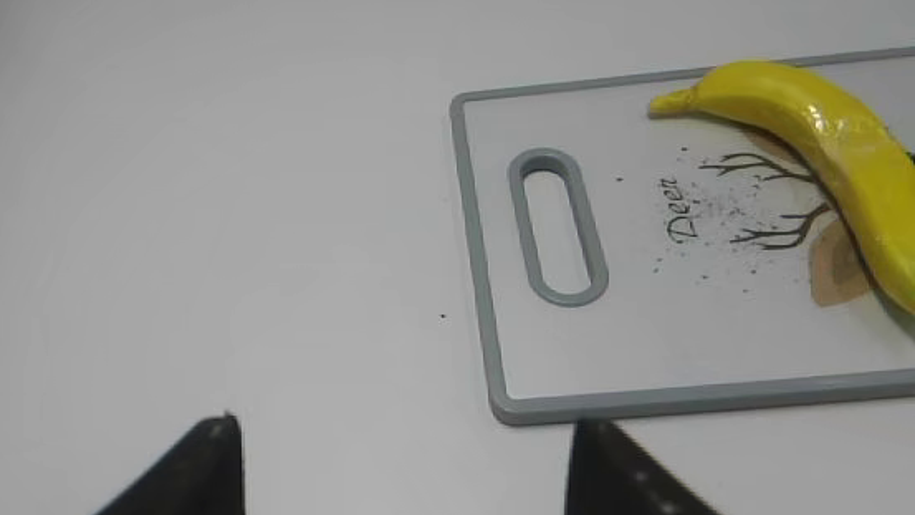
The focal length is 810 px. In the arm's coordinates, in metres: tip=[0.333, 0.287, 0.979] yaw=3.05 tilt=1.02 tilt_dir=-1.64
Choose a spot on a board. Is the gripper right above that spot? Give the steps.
Board: pixel (520, 355)
Where the gripper would land: below the picture
Gap right in the picture ~ 0.050 m
Gap up in the picture ~ 0.155 m
Picture right, in the arm's axes = (cos(yaw), sin(yaw)) = (cos(3.05), sin(3.05)) = (-0.996, 0.091)
Picture up, in the arm's axes = (-sin(yaw), cos(yaw)) = (-0.091, -0.996)
Move = gap right * picture right + gap up * picture up = 0.050 * (-0.996, 0.091) + 0.155 * (-0.091, -0.996) = (-0.064, -0.150) m
Target = tip + move = (0.333, 0.287) + (-0.064, -0.150) = (0.269, 0.137) m
Length of the move = sqrt((-0.064)**2 + (-0.150)**2) = 0.163 m
Lined up (within 0.02 m)? 0.163 >= 0.02, so no
